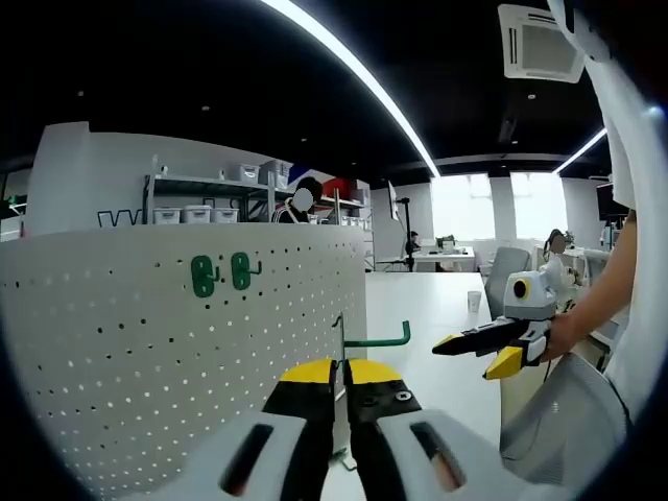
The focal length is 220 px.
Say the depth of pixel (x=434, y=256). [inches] 132.0in
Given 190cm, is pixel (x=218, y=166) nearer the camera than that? no
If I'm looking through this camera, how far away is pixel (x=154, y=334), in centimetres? 15.1cm
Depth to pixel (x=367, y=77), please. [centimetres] 155.3cm
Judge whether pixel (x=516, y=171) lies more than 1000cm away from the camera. no
